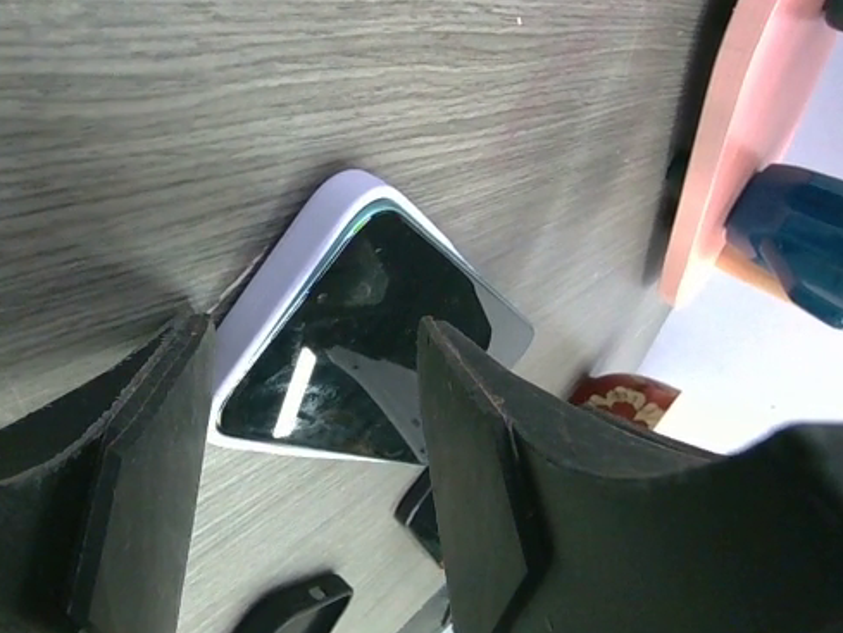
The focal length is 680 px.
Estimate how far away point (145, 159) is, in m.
0.119
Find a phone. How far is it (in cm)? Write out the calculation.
Pixel: (316, 345)
Opposite edges: (258, 449), (447, 242)
Apparent size = sqrt((447 - 258)^2 + (449 - 242)^2) = 280 px
Actual size: about 7.6 cm
Depth = focal length * actual size / apparent size = 680 * 7.6 / 280 = 18.5 cm
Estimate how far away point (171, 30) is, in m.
0.110
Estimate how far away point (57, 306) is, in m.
0.121
